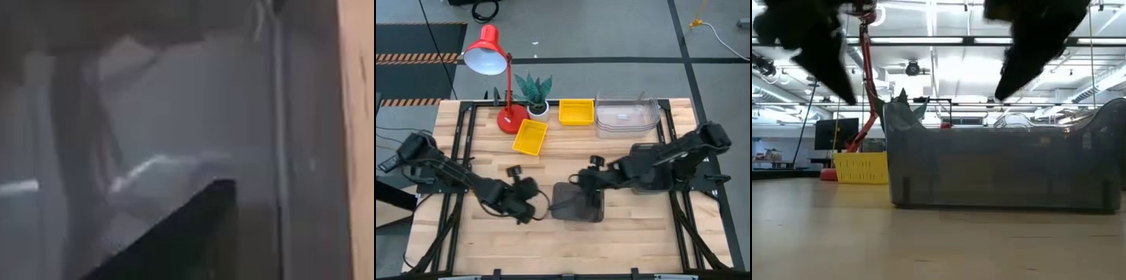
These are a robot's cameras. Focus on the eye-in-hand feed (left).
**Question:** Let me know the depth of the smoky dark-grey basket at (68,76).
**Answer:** 23.6 centimeters

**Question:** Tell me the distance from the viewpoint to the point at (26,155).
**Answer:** 23.3 centimeters

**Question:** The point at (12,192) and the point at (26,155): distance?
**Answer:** 1.4 centimeters

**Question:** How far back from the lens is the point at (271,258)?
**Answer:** 21.8 centimeters

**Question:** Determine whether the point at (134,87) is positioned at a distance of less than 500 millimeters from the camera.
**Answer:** yes

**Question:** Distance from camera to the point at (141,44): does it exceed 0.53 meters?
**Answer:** no

